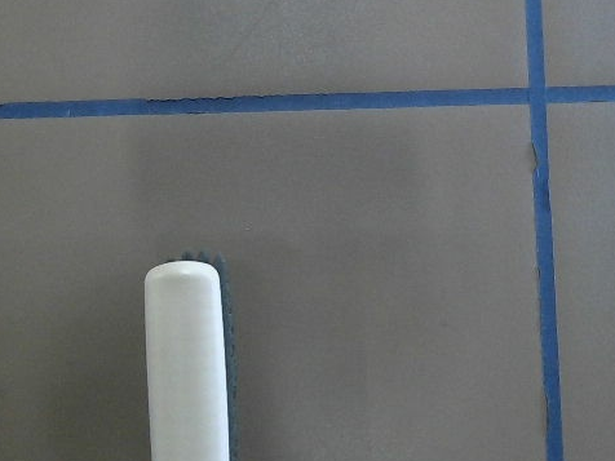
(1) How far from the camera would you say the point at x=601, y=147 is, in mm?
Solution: 369 mm or so.
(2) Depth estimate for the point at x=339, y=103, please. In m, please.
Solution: 0.368 m.
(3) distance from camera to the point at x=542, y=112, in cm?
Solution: It's 37.0 cm away.
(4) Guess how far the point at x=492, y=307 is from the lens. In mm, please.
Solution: It's about 364 mm away.
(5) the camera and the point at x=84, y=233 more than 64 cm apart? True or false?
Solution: false
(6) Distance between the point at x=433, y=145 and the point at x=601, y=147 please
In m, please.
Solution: Roughly 0.104 m in a straight line.
